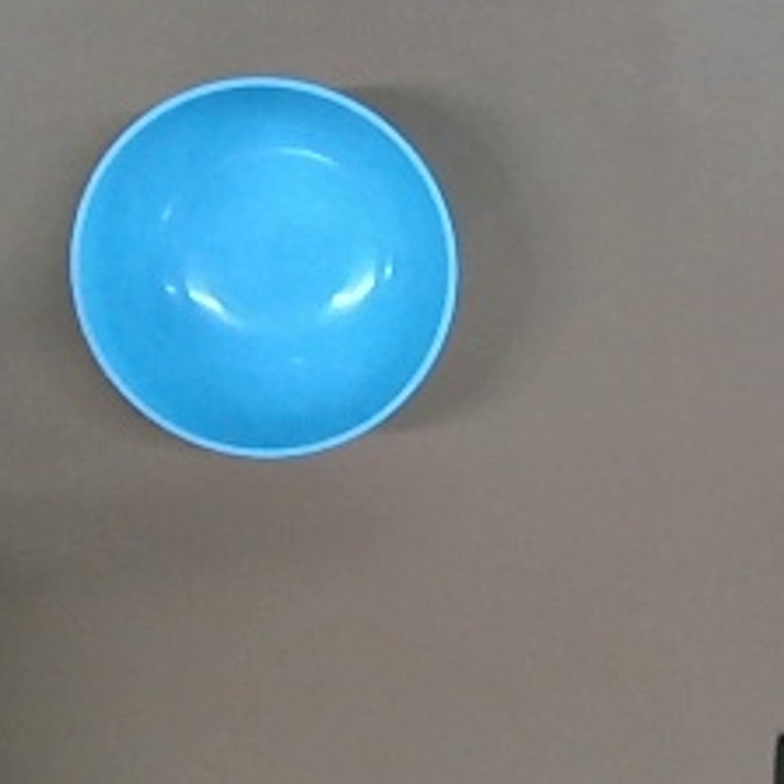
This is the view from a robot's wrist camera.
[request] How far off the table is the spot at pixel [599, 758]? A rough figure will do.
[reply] 0 centimetres
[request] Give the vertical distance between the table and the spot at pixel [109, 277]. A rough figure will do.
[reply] 4 centimetres
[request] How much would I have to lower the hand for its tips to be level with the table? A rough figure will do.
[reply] 37 centimetres
